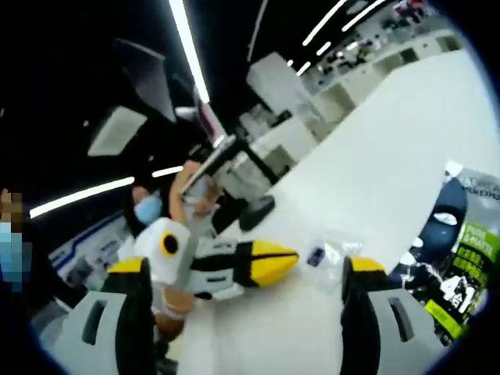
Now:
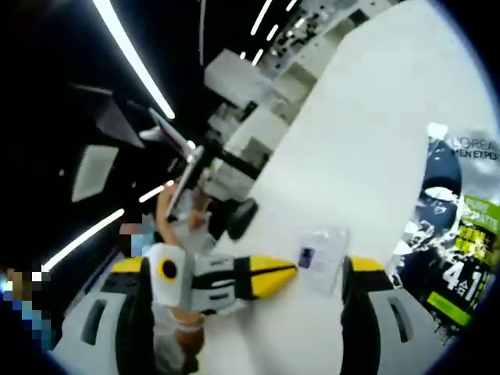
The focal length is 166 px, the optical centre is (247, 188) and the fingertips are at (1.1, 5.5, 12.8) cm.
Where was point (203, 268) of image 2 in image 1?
[205, 250]
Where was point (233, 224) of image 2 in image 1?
[247, 216]
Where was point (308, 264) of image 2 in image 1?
[317, 263]
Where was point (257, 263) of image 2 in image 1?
[259, 248]
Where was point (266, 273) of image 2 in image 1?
[267, 258]
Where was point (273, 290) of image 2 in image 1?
[274, 280]
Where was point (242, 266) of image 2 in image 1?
[244, 250]
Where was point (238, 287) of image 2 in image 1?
[237, 271]
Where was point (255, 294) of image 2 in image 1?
[254, 279]
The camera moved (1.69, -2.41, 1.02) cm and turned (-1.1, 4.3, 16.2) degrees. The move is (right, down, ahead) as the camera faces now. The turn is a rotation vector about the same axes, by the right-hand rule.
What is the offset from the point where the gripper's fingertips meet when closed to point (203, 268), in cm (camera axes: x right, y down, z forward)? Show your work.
In image 1: (205, 250)
Lens distortion: too large to triangulate
Depth by eye ≈ 19.1 cm
Right of the camera ≈ -5.7 cm
Down from the camera ≈ 10.3 cm
Offset = (right, down, depth) - fingertips = (-5.7, 10.3, 19.1) - (1.1, 5.5, 12.8) = (-6.8, 4.8, 6.3) cm
Would closing now pinch that exact spot? no
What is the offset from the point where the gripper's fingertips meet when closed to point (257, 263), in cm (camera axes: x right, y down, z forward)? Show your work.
In image 1: (259, 248)
Lens distortion: too large to triangulate
Depth by eye ≈ 17.3 cm
Right of the camera ≈ 1.1 cm
Down from the camera ≈ 8.4 cm
Offset = (right, down, depth) - fingertips = (1.1, 8.4, 17.3) - (1.1, 5.5, 12.8) = (0.0, 2.9, 4.5) cm
Would closing now pinch that exact spot? no
